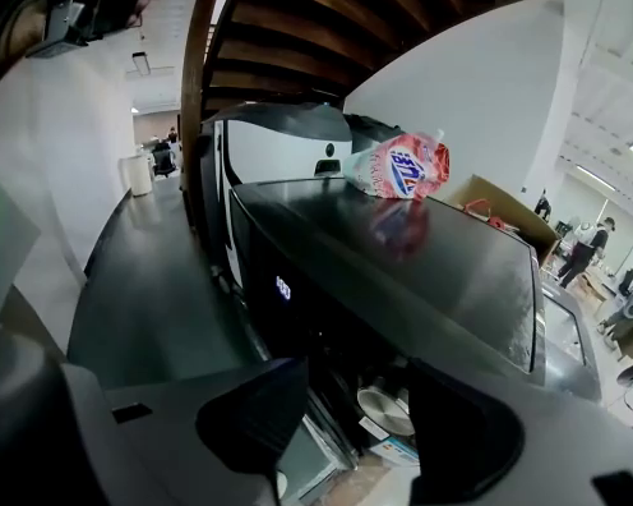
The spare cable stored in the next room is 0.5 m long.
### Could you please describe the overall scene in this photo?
A black appliance with a dark, glossy top stands in a bright, white-walled indoor space, with a red and white plastic package resting on it. A dark wooden staircase rises behind it, and black gripper fingers reach in from the bottom edge. People can be seen in the background on the right, and a dark green surface stretches away on the left.

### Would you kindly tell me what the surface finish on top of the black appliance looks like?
It is smooth and glossy, with a visible reflection of the package.

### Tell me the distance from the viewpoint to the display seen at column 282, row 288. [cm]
Looks like 25.2 centimeters.

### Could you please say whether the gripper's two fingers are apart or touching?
They are apart.

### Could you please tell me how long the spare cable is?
The spare cable is 0.5 m long.

